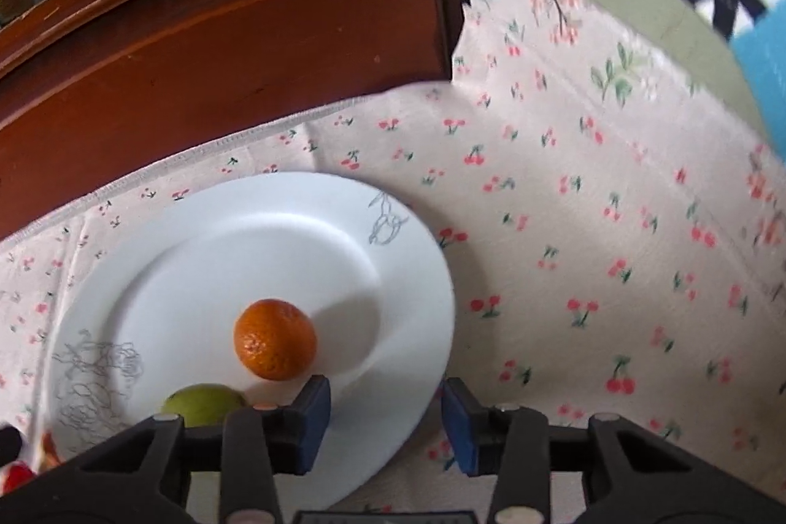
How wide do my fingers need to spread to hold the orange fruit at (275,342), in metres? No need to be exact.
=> Looks like 0.03 m.
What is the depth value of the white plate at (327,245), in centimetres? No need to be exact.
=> 23 cm, roughly.
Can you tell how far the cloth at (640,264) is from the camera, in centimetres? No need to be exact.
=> Close to 19 cm.
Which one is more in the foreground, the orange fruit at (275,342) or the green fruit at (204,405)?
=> the green fruit
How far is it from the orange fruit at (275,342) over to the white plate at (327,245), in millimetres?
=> It's about 75 mm.
